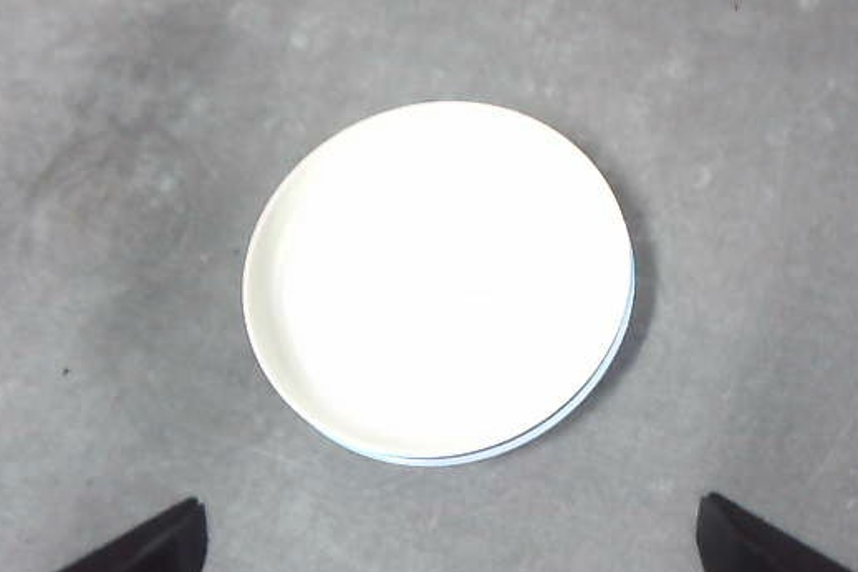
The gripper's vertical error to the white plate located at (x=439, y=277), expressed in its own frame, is 0.046 meters down.
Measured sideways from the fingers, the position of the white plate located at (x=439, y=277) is 0.007 meters to the left.
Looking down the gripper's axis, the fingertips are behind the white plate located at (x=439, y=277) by 0.298 meters.
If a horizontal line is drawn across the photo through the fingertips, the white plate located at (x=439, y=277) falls above it.
